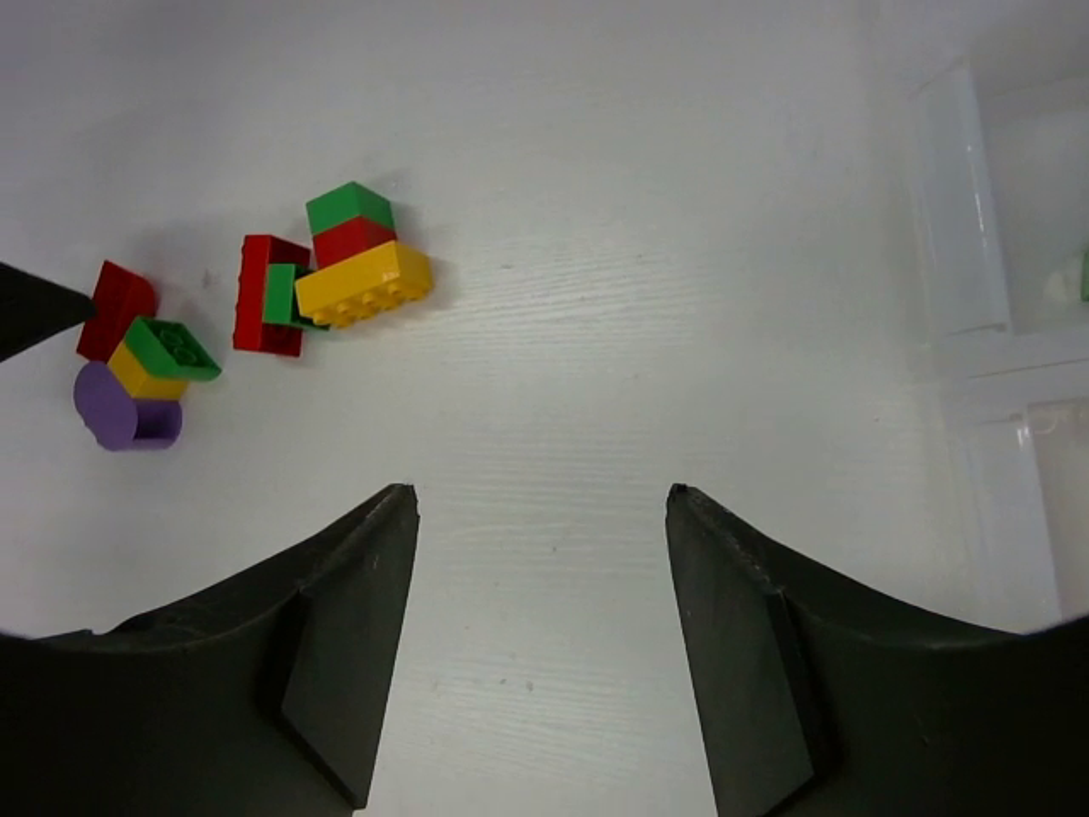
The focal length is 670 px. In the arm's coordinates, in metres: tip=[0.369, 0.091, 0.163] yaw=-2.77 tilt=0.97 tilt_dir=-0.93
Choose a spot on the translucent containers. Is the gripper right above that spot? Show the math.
Translucent containers: at (987, 223)
Spot straight below the gripper: (678, 473)
Error right in the image ~ 0.113 m
Error up in the image ~ 0.085 m
Image right, in the arm's axes = (cos(yaw), sin(yaw)) = (cos(-2.77), sin(-2.77)) = (-0.932, -0.363)
Image up, in the arm's axes = (-sin(yaw), cos(yaw)) = (0.363, -0.932)
Move = error right * image right + error up * image up = 0.113 * (-0.932, -0.363) + 0.085 * (0.363, -0.932) = (-0.074, -0.120) m
New position = tip + move = (0.369, 0.091) + (-0.074, -0.120) = (0.295, -0.029) m
Distance to move = sqrt((-0.074)**2 + (-0.120)**2) = 0.141 m
Lined up (within 0.02 m)? 0.141 >= 0.02, so no
